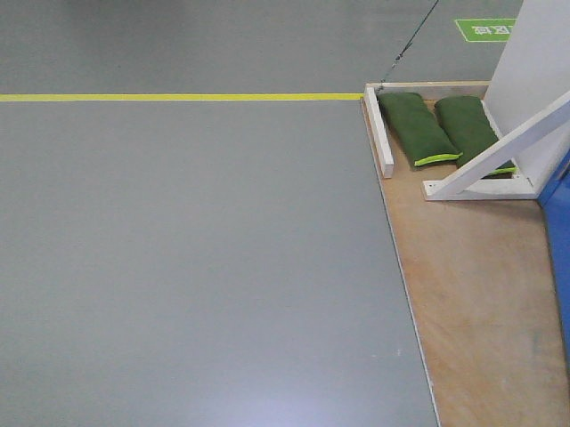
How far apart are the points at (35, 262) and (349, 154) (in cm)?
127.8
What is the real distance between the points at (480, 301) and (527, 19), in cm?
106.3
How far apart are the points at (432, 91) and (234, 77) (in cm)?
100.8
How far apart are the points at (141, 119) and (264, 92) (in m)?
0.61
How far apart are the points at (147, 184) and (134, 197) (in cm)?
8.3
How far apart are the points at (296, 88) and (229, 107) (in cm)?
35.4
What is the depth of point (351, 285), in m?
1.47
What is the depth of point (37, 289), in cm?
147.1
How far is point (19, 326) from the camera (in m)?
1.39
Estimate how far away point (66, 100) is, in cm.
217.1
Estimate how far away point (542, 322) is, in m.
1.33
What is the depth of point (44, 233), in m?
1.63
